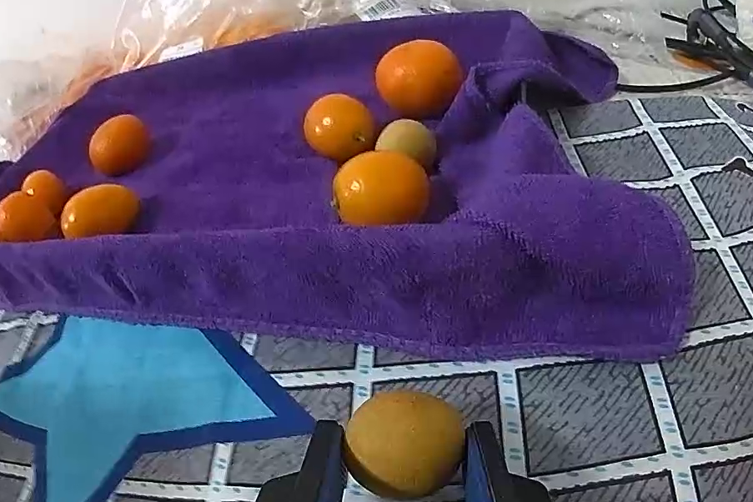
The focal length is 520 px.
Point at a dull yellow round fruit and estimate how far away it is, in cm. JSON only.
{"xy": [404, 444], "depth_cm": 10.8}
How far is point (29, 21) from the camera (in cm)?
40.5
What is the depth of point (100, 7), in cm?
40.4
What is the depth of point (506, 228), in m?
0.131
